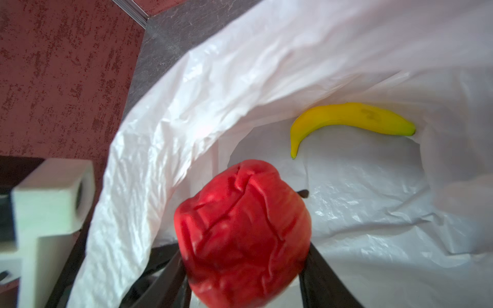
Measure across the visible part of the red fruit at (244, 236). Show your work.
Actual size ≈ 5.7 cm
Endpoints: (188, 281), (298, 194)
Apparent size = √((298 - 188)² + (281 - 194)²) = 140 px
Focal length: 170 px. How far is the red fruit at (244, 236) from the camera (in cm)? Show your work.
Distance from the camera = focal length · actual size / apparent size = 170 · 5.7 / 140 = 6.9 cm
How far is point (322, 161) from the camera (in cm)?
27.3
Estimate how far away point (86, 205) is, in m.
0.10
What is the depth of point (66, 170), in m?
0.09
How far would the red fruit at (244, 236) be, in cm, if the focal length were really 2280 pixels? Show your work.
Distance from the camera = focal length · actual size / apparent size = 2280 · 5.7 / 140 = 92.8 cm
